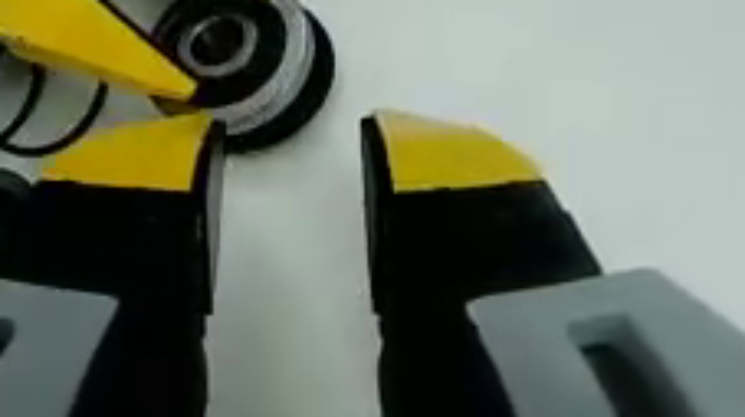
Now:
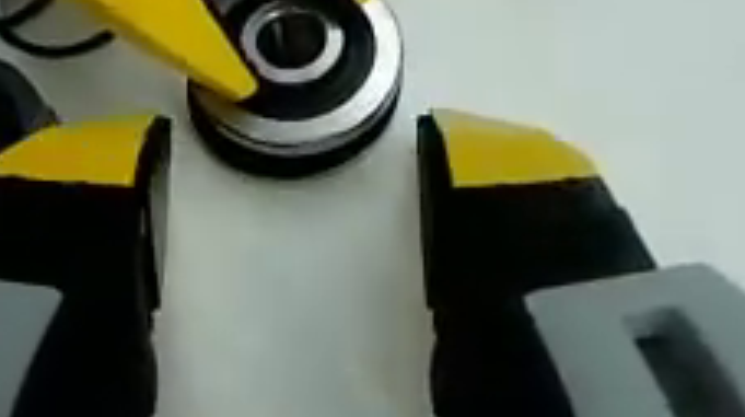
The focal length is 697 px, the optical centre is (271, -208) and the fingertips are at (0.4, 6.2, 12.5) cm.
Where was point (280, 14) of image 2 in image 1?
[205, 25]
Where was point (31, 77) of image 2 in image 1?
[30, 176]
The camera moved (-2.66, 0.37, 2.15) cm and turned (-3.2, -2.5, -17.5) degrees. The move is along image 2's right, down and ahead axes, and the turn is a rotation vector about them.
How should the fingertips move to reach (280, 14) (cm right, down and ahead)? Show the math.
In image 1: (205, 25)
Lens distortion: too large to triangulate
Depth by eye ≈ 13.1 cm
Right of the camera = (x − centre x) × depth ÷ focal length = (280 − 271) × 13.1 ÷ 697 = 0.2 cm
Down from the camera = (y − centre y) × depth ÷ focal length = (14 − (-208)) × 13.1 ÷ 697 = 4.2 cm
From the fingertips = (right, down, depth) − fingertips = (0.2, 4.2, 13.1) − (0.4, 6.2, 12.5) = (-0.2, -2.0, 0.6) cm
Between the fingers? no
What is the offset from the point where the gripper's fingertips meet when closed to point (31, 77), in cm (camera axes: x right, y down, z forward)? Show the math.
In image 1: (30, 176)
Lens distortion: too large to triangulate
Depth by eye ≈ 14.5 cm
Right of the camera ≈ -5.6 cm
Down from the camera ≈ 6.6 cm
From the fingertips = (right, down, depth) − fingertips = (-5.6, 6.6, 14.5) − (0.4, 6.2, 12.5) = (-6.0, 0.4, 2.0) cm
Between the fingers? no
